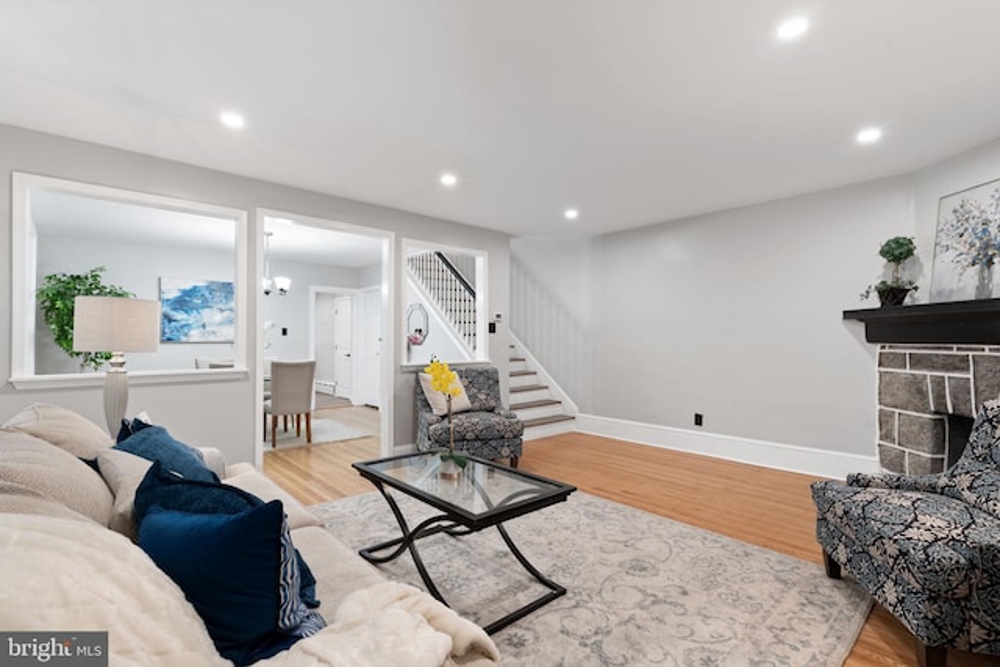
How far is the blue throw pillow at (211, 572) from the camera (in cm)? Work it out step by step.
Edge pixels: (138, 546), (292, 546)
Physical span: about 29.6 cm
Span in pixels = 292 - 138 = 154 px
Focal length: about 460 px
Depth = focal length * physical span / span in pixels = 460 * 29.6 / 154 = 88.4 cm
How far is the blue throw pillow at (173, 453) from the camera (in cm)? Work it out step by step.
Edge pixels: (121, 439), (219, 480)
Physical span: about 38.1 cm
Span in pixels = sqrt((219 - 121)^2 + (480 - 439)^2) = 106 px
Depth = focal length * physical span / span in pixels = 460 * 38.1 / 106 = 165.3 cm
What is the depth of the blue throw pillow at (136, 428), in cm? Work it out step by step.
Edge pixels: (116, 441), (151, 424)
Physical span: about 16.2 cm
Span in pixels = sqrt((151 - 116)^2 + (441 - 424)^2) = 39 px
Depth = focal length * physical span / span in pixels = 460 * 16.2 / 39 = 191.1 cm
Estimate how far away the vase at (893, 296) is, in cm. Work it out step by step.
Edge pixels: (876, 293), (910, 290)
Physical span: about 25.3 cm
Span in pixels = sqrt((910 - 876)^2 + (293 - 290)^2) = 34 px
Depth = focal length * physical span / span in pixels = 460 * 25.3 / 34 = 342.3 cm
